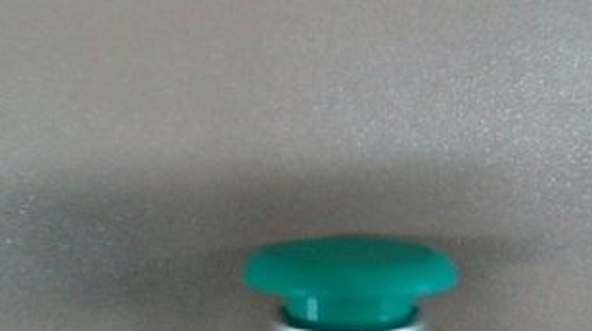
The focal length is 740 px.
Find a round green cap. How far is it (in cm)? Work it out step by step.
Location: (340, 282)
Edge pixels: (248, 284), (453, 284)
Apparent span = 453 - 248 = 205 px
Actual span ≈ 3.8 cm
Depth = focal length × actual span / apparent span = 740 × 3.8 / 205 = 13.7 cm
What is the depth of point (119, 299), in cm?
15.7
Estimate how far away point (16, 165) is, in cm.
15.6
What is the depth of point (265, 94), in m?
0.15
